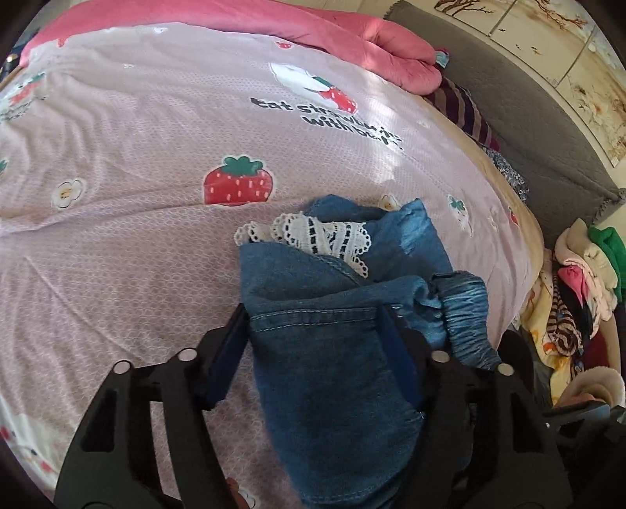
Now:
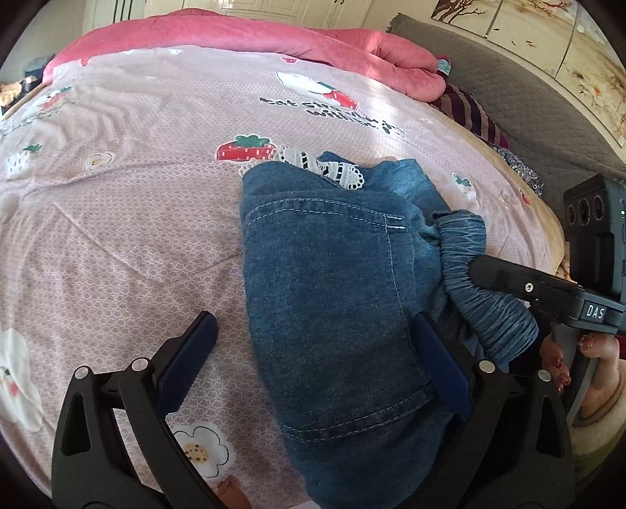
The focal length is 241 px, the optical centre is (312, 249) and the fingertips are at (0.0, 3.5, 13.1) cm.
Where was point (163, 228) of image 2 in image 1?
[156, 303]
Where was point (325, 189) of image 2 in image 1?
[334, 293]
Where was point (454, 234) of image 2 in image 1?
[457, 301]
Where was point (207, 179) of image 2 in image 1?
[195, 229]
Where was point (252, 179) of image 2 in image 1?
[253, 260]
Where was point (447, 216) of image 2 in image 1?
[449, 279]
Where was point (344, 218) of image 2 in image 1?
[349, 325]
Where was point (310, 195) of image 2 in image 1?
[320, 305]
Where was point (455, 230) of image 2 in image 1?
[458, 297]
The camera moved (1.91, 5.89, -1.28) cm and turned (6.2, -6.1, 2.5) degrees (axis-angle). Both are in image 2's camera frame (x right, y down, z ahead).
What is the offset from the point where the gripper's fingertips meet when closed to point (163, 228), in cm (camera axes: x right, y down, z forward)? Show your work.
Match in image 1: (156, 303)
Lens distortion: too large to triangulate
Estimated depth ≈ 12.8 cm
Right of the camera ≈ -9.2 cm
Down from the camera ≈ -1.3 cm
From the fingertips = (right, down, depth) − fingertips = (-9.2, -1.3, 12.8) − (0.0, 3.5, 13.1) = (-9.2, -4.8, -0.3) cm
Would closing now pinch that exact spot? no
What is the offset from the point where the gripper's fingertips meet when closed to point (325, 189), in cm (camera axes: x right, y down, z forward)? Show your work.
Match in image 1: (334, 293)
Lens distortion: small
With the camera's turn undone = (334, 293) rotated by (-6.2, 6.1, -2.5) degrees = (364, 320)
Disparity in y = 320 − 189 = 131 px
Pixels from centre = 320 − 249 = 71 px
Depth = (focal length × move down − pixels from centre × move ahead) / disparity = (241 × 5.89 − 71 × (-1.28)) / 131 = (1419.49 − (-90.88)) / 131 = 1510.37 / 131 = 11.5 cm
Right of the camera = (x − centre x) × depth / focal length = (325 − 312) × 11.5 / 241 = 0.6 cm
Down from the camera = (y − centre y) × depth / focal length = (189 − 249) × 11.5 / 241 = -2.9 cm
From the fingertips = (right, down, depth) − fingertips = (0.6, -2.9, 11.5) − (0.0, 3.5, 13.1) = (0.6, -6.4, -1.6) cm
Would closing now pinch that exact spot? no
